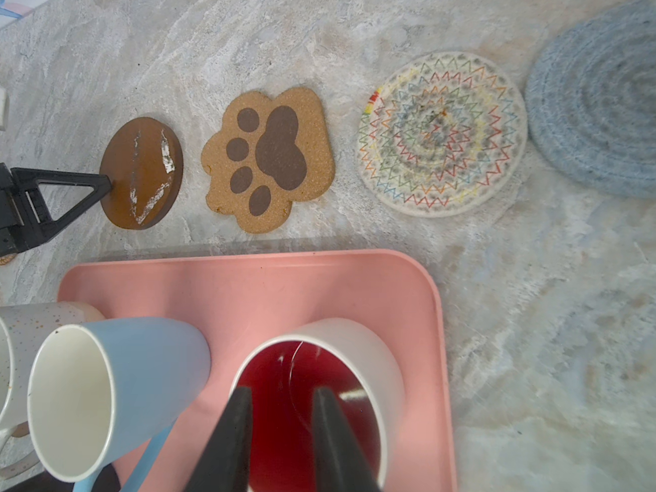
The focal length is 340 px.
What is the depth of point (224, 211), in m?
0.303
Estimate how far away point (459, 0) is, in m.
0.242
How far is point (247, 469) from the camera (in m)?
0.084
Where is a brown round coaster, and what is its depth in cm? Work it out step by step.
Pixel: (141, 164)
Endpoints: (141, 117), (141, 228)
Apparent size = 228 - 117 = 111 px
Real size ≈ 11.2 cm
Distance from the camera = focal length * real size / apparent size = 340 * 11.2 / 111 = 34.3 cm
